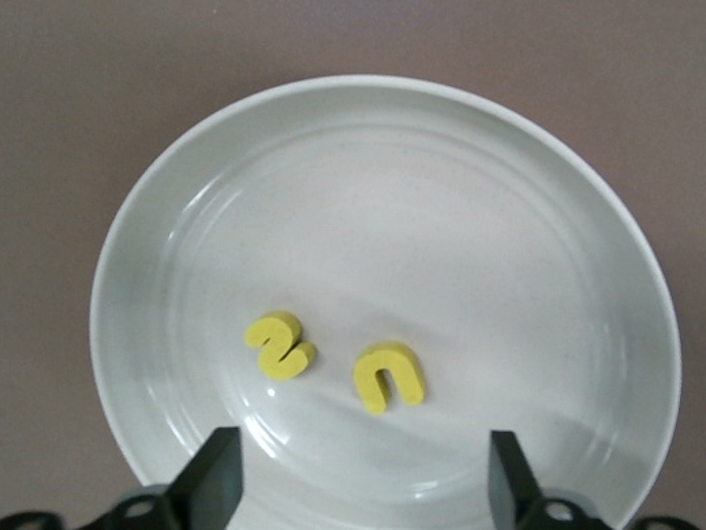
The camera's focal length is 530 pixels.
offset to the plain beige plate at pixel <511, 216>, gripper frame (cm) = 5 to the right, then 7 up, then 2 forward
